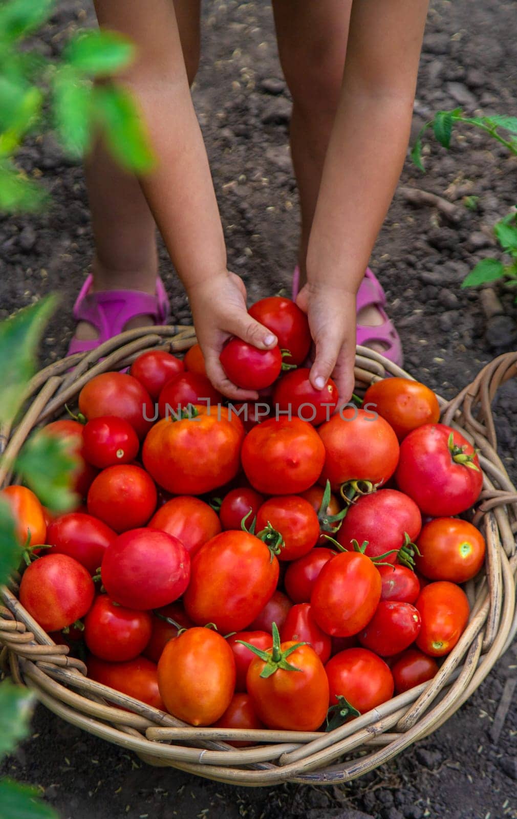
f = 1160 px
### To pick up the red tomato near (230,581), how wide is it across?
6.3 centimetres

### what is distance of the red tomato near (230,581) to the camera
69.9 centimetres

